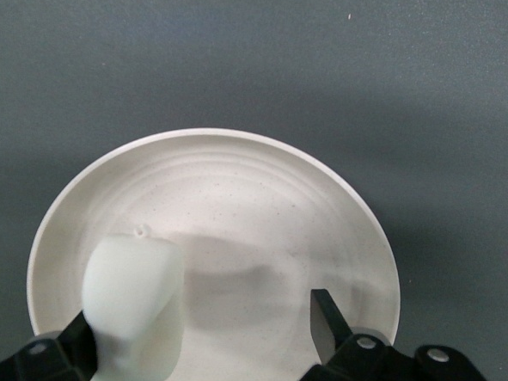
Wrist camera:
how far to the bun from gripper tips in each direction
I need it in cm.
Answer: Go 3 centimetres left, 2 centimetres up and 3 centimetres back.
Based on this wrist cam shot, is the plate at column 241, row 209 left of where the TCP is now?
Answer: nope
what's the forward distance to the plate from the fingertips along the tool axis
I need it in cm.
Answer: Around 2 centimetres to go.
Based on the wrist camera, what up or down move of the end effector aligns it with the plate, in cm?
Answer: Jog 5 centimetres up.
